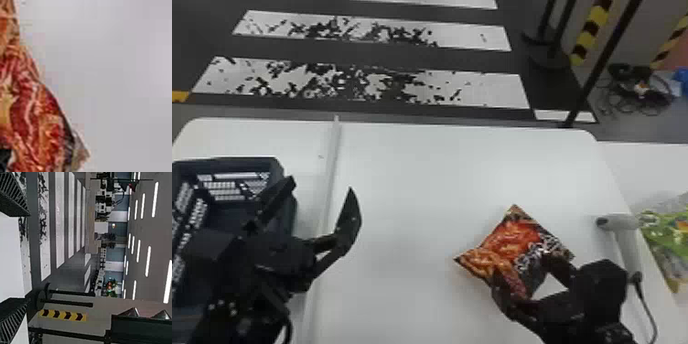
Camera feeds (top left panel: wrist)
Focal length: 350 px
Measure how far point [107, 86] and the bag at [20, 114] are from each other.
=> 17.7 centimetres
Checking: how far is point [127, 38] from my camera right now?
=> 47.6 centimetres
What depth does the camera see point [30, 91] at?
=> 30.0 centimetres
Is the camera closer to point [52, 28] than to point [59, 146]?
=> No
